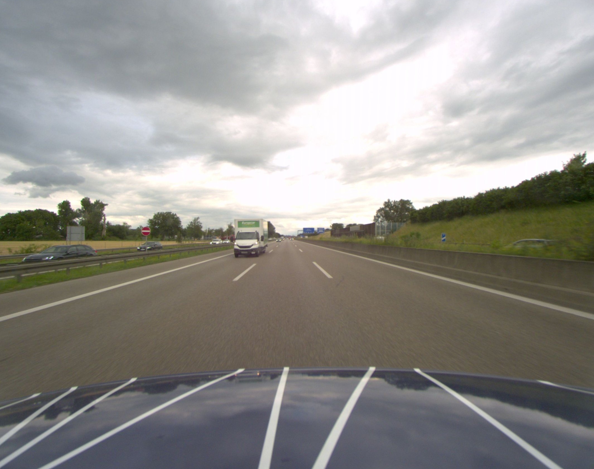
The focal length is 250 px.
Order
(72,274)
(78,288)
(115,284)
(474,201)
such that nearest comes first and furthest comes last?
(78,288)
(115,284)
(72,274)
(474,201)

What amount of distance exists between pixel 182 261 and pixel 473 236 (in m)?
49.5

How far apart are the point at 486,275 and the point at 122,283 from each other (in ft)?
41.6

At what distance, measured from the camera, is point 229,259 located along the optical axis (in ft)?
64.3

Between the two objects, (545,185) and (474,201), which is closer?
(545,185)

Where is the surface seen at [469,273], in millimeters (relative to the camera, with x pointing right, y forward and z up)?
(5468, 8305, -1258)

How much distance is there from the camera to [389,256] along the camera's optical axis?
14.9 m

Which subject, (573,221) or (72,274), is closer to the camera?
(72,274)

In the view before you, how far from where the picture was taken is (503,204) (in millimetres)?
51529

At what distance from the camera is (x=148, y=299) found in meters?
7.10

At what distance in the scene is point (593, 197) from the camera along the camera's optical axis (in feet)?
121

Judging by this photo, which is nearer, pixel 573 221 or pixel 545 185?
pixel 573 221

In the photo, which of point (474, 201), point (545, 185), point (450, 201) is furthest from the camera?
point (450, 201)

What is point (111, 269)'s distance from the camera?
13293 millimetres

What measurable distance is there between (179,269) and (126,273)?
8.34 feet

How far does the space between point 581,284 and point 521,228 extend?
146 feet

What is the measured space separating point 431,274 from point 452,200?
67.3 metres

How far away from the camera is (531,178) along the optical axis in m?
47.0

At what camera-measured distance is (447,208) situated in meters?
66.6

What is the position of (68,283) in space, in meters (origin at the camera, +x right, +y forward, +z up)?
(-9.22, 9.80, -1.98)

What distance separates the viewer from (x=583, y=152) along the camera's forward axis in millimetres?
40052

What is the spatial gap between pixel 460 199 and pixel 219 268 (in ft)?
222

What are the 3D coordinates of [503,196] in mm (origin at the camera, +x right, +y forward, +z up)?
(38898, 49930, 7114)
